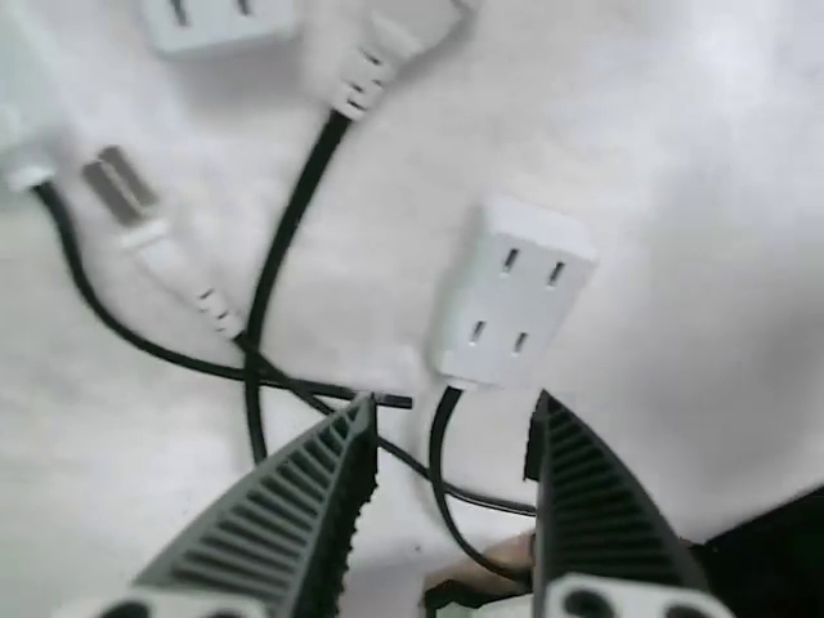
In this image, the depth of the loose white plug at 128,206 is roughly 5in.
As the crow flies, the loose white plug at 128,206 to the white outlet block at 509,308 is 4in.
